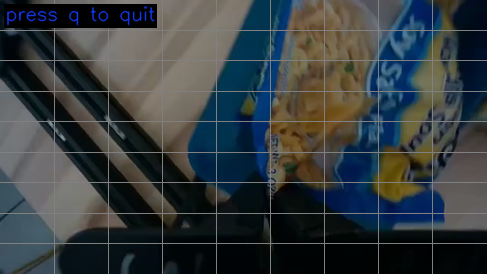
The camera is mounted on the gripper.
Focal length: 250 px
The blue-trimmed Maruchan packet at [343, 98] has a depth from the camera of 9.8 centimeters.
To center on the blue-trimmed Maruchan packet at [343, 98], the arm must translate right.
